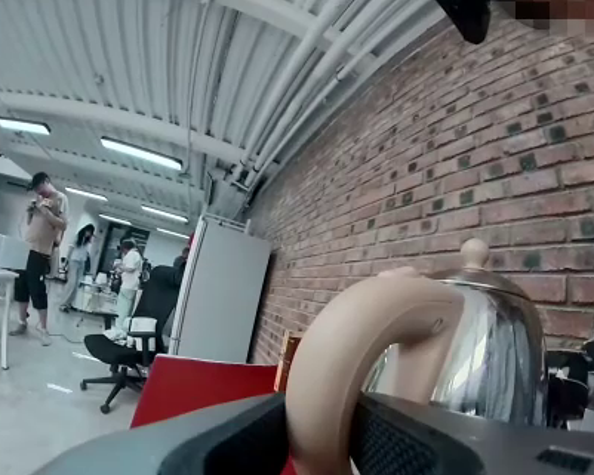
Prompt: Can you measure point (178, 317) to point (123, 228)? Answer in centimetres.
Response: 371.8 centimetres.

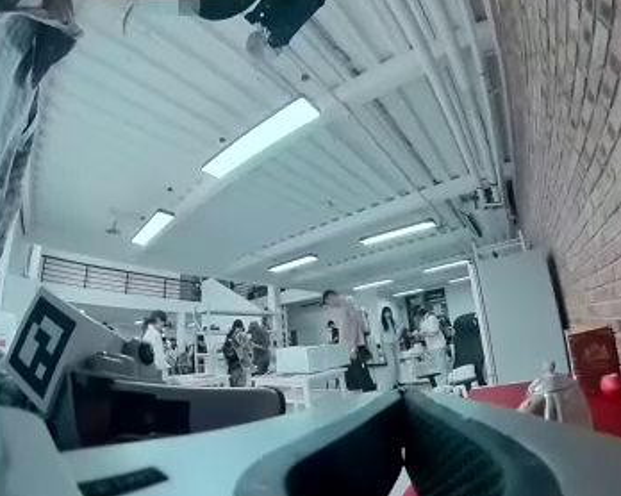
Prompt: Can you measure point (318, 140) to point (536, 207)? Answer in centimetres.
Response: 203.9 centimetres.

